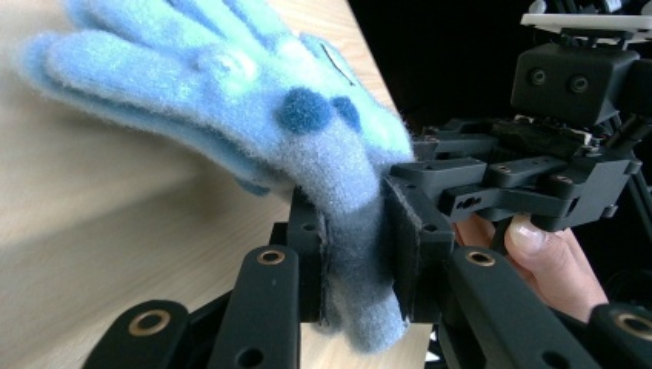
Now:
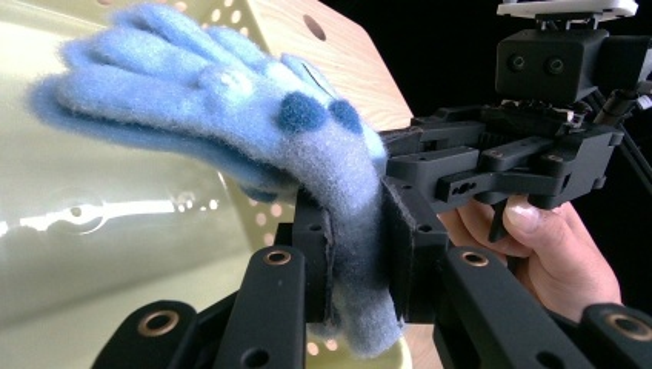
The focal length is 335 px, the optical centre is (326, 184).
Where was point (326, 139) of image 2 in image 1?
moved
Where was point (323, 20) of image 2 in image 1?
out of view
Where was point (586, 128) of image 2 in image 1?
moved
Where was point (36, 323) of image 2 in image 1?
out of view
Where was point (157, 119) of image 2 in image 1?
moved
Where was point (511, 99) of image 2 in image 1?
moved
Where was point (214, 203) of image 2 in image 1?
out of view
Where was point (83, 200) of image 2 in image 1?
out of view
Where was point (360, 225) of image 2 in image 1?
moved
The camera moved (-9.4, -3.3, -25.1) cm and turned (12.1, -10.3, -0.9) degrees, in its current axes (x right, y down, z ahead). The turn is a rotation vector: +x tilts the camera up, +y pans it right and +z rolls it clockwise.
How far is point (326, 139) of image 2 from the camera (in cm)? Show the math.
Same point in image 1: it moved, so can't triangulate
Estimated depth ≈ 7.7 cm
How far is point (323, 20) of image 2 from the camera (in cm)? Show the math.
Same point in image 1: out of view, so can't triangulate
Estimated depth ≈ 56.2 cm
